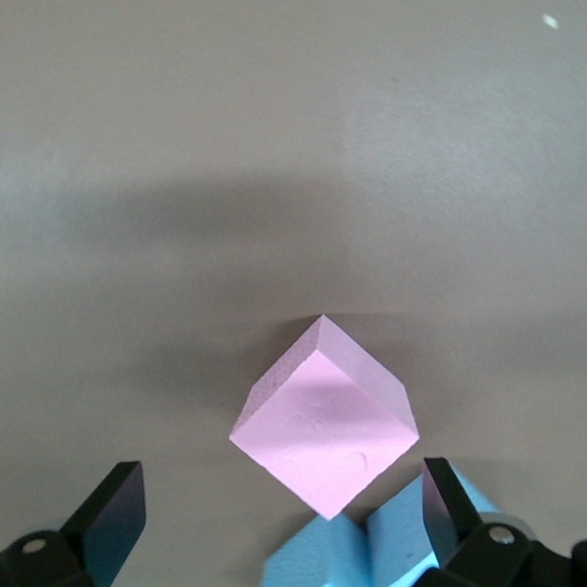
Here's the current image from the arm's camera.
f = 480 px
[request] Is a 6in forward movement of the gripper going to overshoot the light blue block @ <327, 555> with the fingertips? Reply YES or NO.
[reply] YES
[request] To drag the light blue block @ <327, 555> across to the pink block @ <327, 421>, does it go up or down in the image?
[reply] Up
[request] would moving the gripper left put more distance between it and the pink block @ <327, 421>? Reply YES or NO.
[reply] YES
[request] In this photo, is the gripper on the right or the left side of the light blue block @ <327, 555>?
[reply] Left
